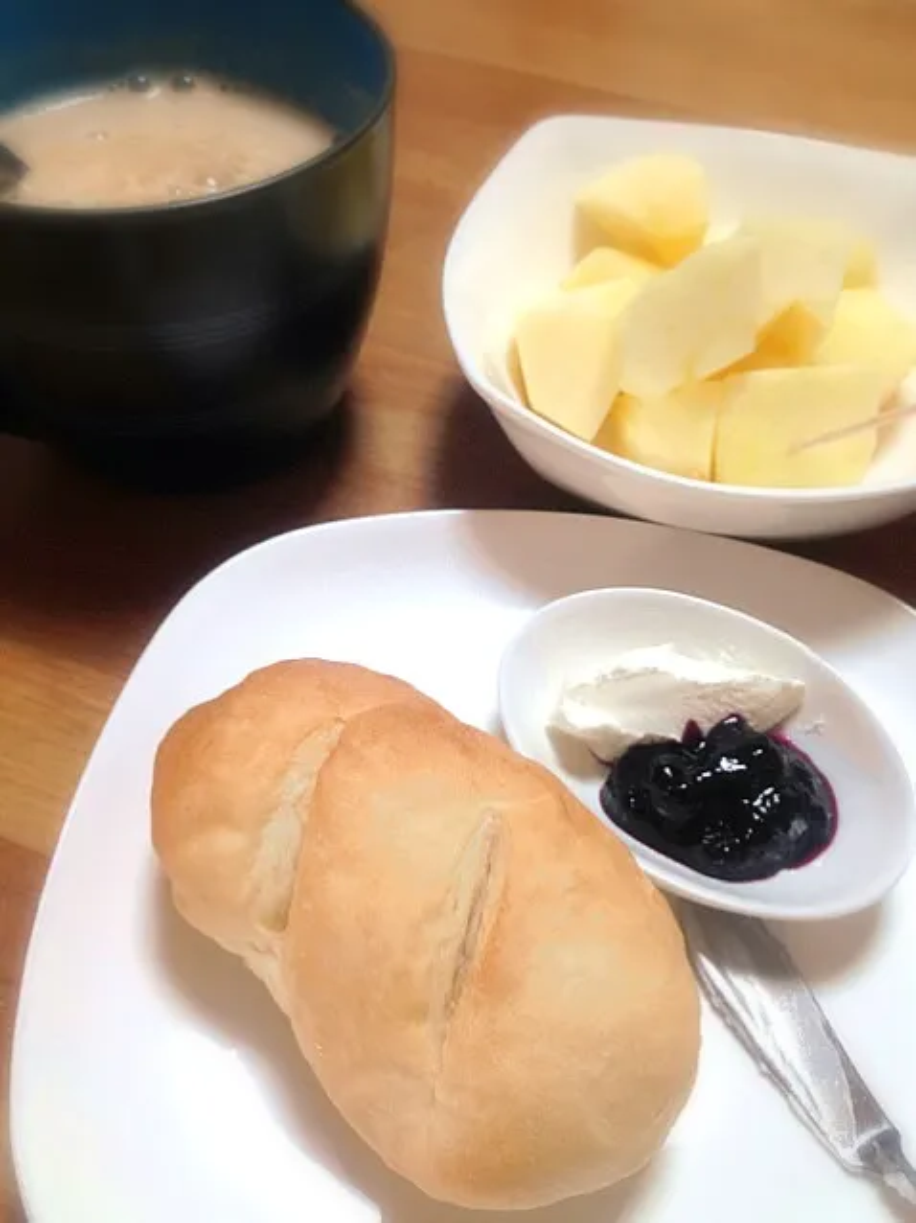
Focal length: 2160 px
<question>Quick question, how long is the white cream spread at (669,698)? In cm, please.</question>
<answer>5.4 centimeters</answer>
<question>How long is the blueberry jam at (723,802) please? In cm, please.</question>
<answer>4.9 centimeters</answer>
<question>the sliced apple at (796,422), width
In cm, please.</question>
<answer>2.8 centimeters</answer>
